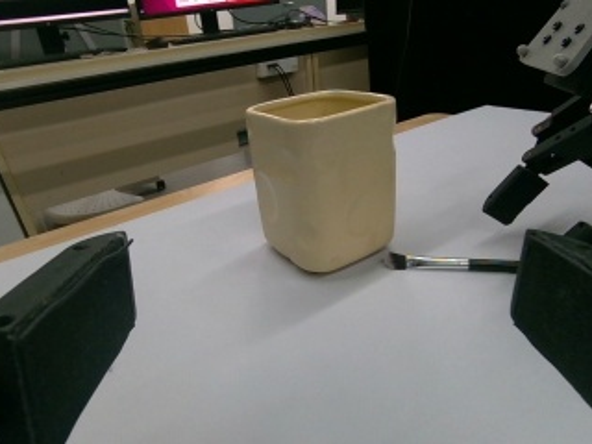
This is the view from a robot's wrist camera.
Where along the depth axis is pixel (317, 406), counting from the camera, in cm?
Approx. 18.8 centimetres.
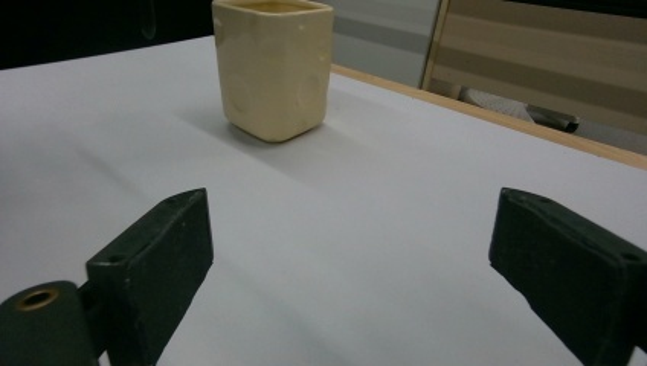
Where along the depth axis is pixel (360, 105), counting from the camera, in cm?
Approx. 39.0 centimetres.
